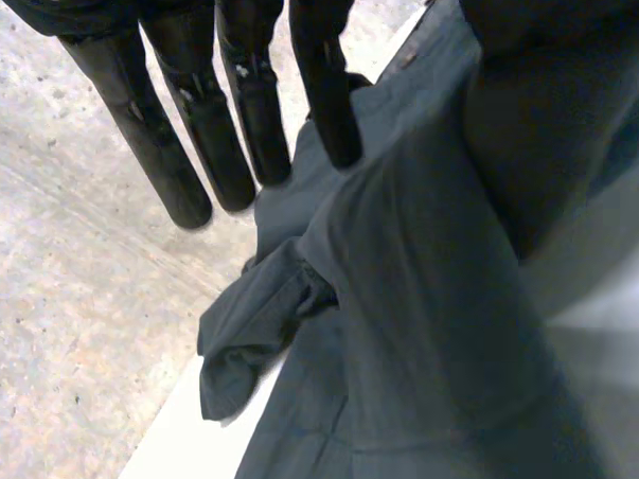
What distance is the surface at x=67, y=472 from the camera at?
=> 50 cm.
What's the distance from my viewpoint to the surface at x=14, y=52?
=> 55 cm.
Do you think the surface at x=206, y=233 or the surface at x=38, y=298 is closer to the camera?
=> The surface at x=38, y=298.
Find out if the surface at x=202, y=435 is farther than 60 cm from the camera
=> No.
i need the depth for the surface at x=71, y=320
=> 53 cm.
